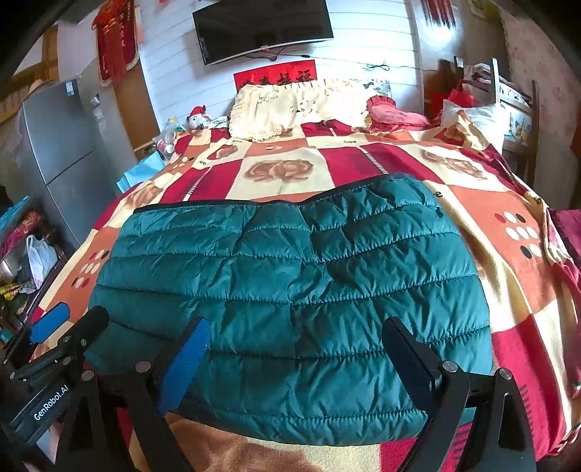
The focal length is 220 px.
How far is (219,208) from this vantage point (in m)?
0.250

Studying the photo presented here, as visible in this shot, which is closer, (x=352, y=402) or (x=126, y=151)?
(x=352, y=402)

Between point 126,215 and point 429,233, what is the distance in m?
0.782

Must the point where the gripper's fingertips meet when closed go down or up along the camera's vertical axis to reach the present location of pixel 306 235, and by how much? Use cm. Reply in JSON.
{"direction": "up", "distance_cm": 5.8}

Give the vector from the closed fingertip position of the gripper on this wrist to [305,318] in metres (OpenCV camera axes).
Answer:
(0.009, 0.007, 0.028)

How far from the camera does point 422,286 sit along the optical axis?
0.149 m

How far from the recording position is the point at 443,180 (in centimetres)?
41.8

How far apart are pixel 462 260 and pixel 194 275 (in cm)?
23.2

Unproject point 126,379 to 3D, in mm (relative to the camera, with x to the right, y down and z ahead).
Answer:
(-58, 43, 53)

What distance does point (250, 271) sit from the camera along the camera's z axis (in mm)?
183

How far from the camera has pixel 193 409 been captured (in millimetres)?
132

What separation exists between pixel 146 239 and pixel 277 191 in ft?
1.041

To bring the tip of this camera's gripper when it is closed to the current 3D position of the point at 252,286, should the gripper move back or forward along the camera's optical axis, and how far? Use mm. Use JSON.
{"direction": "forward", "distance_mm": 45}

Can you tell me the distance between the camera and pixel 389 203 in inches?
8.32

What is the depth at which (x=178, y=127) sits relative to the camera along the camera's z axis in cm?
105.6

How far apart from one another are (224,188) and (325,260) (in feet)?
1.464

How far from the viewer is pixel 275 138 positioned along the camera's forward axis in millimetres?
1011

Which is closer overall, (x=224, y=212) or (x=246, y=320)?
(x=246, y=320)

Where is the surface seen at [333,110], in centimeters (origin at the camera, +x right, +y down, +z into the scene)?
(21.2, -76.3, 97.2)

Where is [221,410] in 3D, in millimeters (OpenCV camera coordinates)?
(-51, 110, 128)

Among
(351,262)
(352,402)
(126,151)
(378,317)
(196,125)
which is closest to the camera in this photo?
(352,402)

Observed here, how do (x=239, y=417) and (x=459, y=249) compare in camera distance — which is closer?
(x=239, y=417)

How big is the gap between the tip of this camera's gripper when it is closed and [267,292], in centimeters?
4.9

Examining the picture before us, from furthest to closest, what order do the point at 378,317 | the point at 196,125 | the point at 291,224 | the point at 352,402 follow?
the point at 196,125
the point at 291,224
the point at 378,317
the point at 352,402

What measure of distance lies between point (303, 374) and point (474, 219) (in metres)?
0.408

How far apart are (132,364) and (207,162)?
2.694ft

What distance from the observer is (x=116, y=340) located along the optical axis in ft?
0.536
